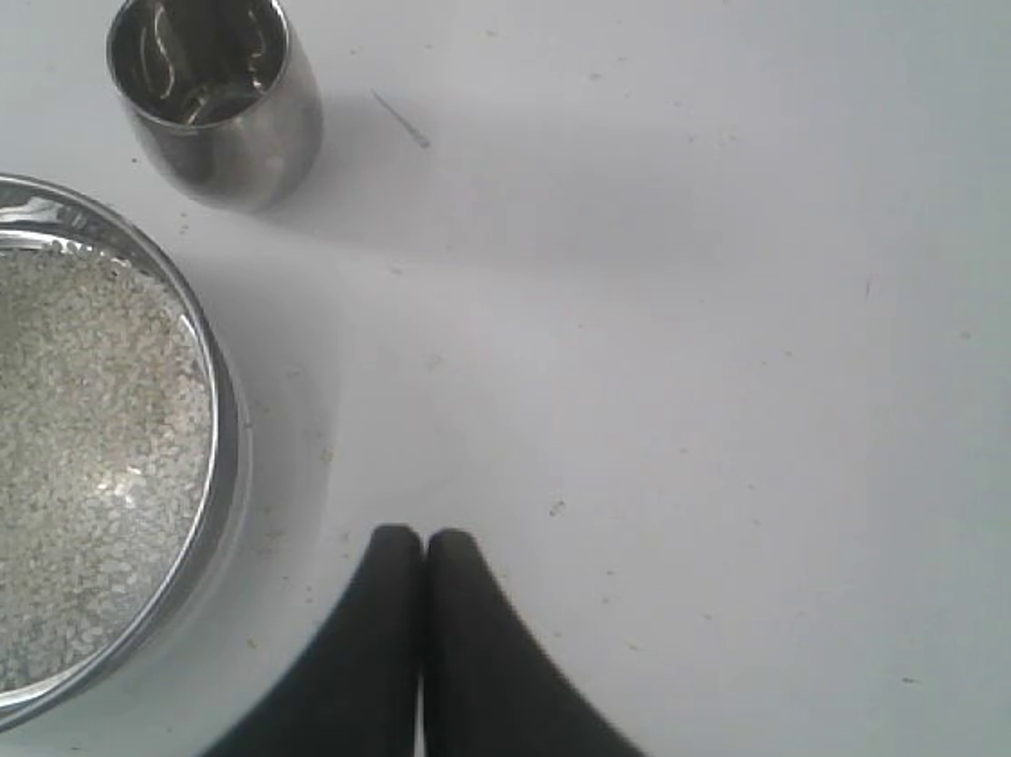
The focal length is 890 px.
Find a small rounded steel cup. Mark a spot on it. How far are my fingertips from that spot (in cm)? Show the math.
Where the fingertips would meet: at (428, 635), depth ≈ 12.0 cm
Small rounded steel cup: at (215, 91), depth ≈ 40.9 cm
Ahead = object depth - fingertip depth = 40.9 - 12.0 = 28.9 cm
Right of the fingertips ≈ -9.9 cm
Down from the fingertips ≈ -17.3 cm
Total distance = √(ahead² + right² + down²) = √(28.9² + (-9.9)² + (-17.3)²) = 35.1 cm
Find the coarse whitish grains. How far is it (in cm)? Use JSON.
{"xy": [2, 469], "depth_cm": 38.7}
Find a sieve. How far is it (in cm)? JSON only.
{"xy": [227, 451], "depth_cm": 36.4}
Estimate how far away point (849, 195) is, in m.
0.405
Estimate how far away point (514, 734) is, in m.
0.073
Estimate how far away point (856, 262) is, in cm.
39.6
